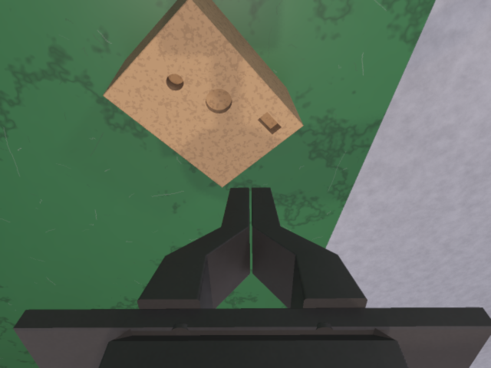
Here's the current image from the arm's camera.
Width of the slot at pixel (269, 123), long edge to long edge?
0.8 centimeters.

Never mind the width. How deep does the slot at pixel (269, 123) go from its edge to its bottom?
0.8 centimeters.

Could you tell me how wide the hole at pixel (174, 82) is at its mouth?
1.0 centimeters.

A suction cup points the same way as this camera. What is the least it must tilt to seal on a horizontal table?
40°.

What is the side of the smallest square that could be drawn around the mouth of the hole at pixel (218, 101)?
1.6 centimeters.

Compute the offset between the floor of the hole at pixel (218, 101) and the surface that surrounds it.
0.5 centimeters.

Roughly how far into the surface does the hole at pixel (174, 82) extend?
1.0 centimeters.

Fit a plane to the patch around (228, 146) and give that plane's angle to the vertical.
90°.

